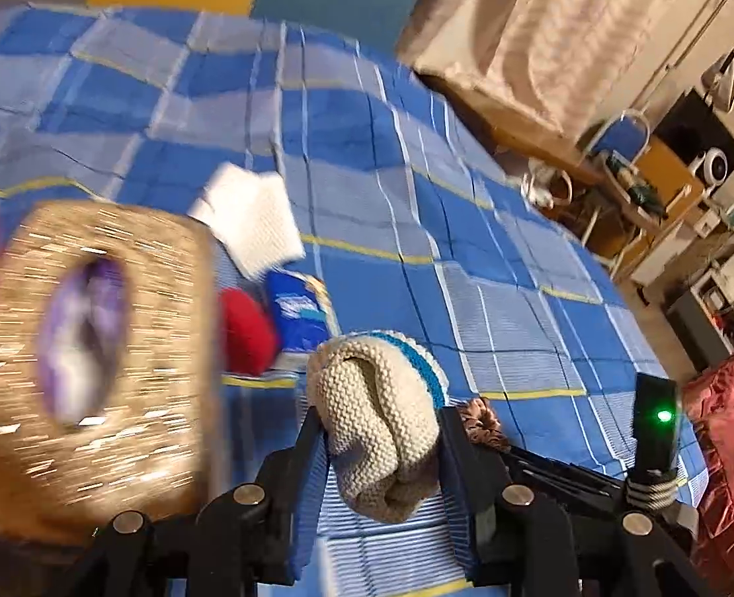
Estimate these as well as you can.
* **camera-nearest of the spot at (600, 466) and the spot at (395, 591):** spot at (395, 591)
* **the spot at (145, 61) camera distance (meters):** 0.485
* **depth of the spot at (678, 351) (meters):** 1.906
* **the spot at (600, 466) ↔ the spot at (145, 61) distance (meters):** 0.809
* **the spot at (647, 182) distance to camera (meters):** 1.491
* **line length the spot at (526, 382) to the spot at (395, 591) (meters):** 0.249
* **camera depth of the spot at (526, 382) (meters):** 0.382
